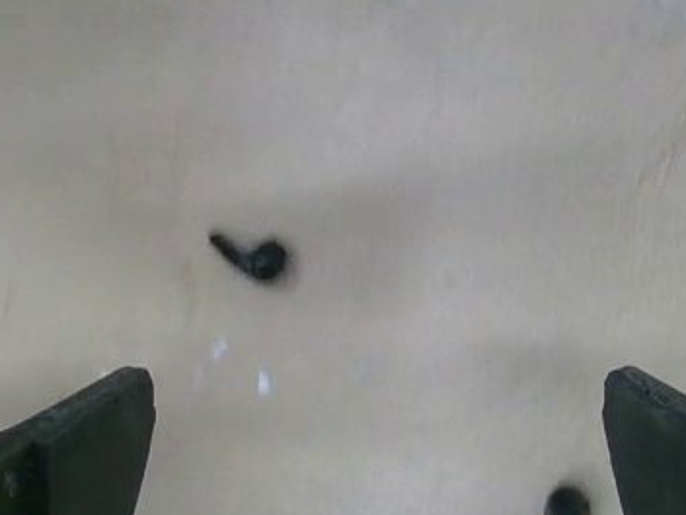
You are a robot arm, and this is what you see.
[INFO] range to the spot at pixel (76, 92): 31.4 cm
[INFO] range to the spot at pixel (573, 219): 23.3 cm
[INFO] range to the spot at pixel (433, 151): 25.3 cm
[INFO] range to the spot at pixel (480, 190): 24.6 cm
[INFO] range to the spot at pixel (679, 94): 22.2 cm
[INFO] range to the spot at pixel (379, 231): 25.9 cm
